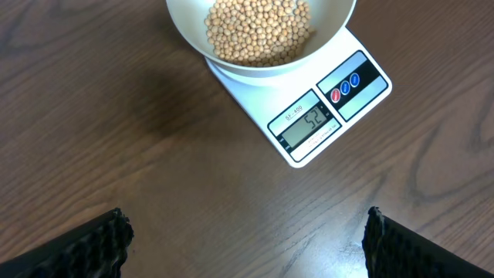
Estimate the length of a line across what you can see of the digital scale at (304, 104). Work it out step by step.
Physical size ~ 15.4 cm
Edges: (250, 116), (350, 33)
Size in pixels = sqrt((350 - 250)**2 + (116 - 33)**2) = 130 px
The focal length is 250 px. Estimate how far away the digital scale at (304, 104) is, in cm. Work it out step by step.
Depth = focal length * physical size / size in pixels = 250 * 15.4 / 130 = 29.6 cm
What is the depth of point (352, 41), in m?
0.292
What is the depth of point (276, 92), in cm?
28.5
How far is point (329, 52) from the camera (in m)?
0.292
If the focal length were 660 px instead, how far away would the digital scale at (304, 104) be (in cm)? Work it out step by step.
Depth = focal length * physical size / size in pixels = 660 * 15.4 / 130 = 78.2 cm
